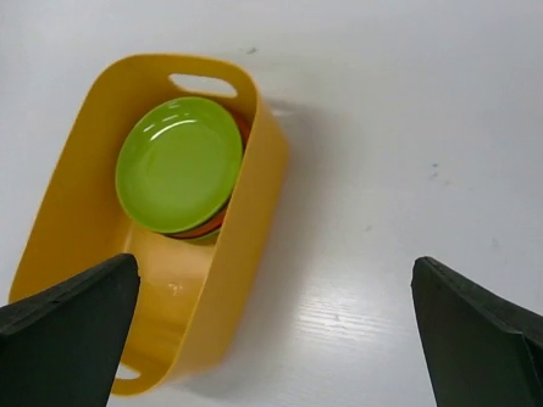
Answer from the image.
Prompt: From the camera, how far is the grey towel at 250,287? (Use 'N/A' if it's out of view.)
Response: N/A

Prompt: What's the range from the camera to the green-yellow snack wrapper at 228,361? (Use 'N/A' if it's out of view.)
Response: N/A

Prompt: Find the distance between the bin at 244,221 and the camera. (Use 'N/A' if it's out of view.)
Response: roughly 43.9 cm

Prompt: Not the pixel distance, the real one: how far is point 209,386 from point 289,268?
Response: roughly 14.6 cm

